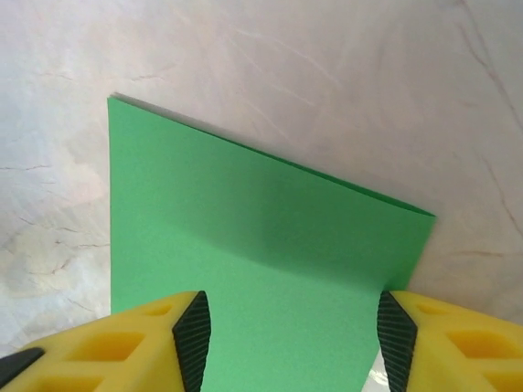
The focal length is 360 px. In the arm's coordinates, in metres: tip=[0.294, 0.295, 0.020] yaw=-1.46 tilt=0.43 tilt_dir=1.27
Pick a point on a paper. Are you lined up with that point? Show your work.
Paper: pixel (266, 237)
Going straight down, the gripper lands at: (306, 289)
Offset right in the picture ≈ -0.012 m
Offset up in the picture ≈ 0.013 m
Picture right, in the arm's axes = (cos(yaw), sin(yaw)) = (cos(-1.46), sin(-1.46)) = (0.111, -0.994)
Picture up, in the arm's axes = (-sin(yaw), cos(yaw)) = (0.994, 0.111)
Move = offset right * picture right + offset up * picture up = -0.012 * (0.111, -0.994) + 0.013 * (0.994, 0.111) = (0.012, 0.013) m
Target = tip + move = (0.294, 0.295) + (0.012, 0.013) = (0.306, 0.308) m
Distance to move = sqrt(0.012^2 + 0.013^2) = 0.018 m
Lined up (within 0.02 m)? 0.018 < 0.02, so yes
